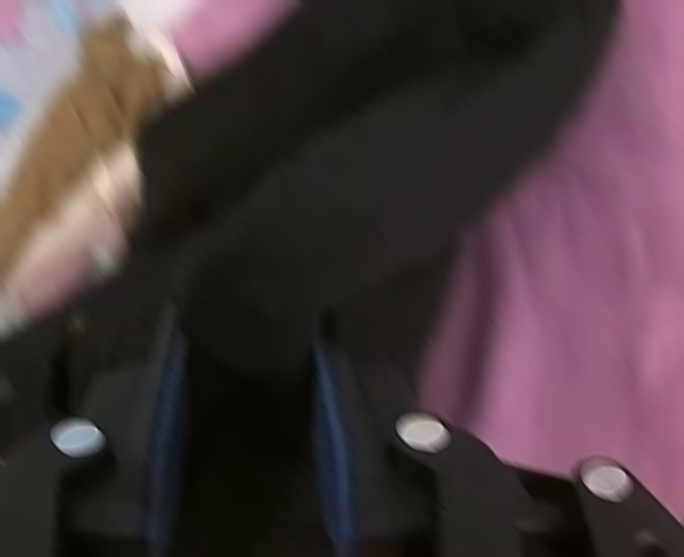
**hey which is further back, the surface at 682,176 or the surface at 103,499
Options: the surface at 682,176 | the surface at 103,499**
the surface at 682,176

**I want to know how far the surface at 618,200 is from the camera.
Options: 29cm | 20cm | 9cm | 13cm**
20cm

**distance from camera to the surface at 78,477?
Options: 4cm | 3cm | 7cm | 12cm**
7cm

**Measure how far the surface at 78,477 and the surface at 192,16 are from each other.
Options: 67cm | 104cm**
67cm

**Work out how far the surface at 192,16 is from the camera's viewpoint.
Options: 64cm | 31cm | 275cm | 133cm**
64cm

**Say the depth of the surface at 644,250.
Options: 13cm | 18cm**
18cm

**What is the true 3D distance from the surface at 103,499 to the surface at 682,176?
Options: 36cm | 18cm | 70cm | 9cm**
18cm

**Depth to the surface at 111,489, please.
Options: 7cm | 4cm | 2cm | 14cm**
7cm

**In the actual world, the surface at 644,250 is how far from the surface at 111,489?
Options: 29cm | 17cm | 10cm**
17cm

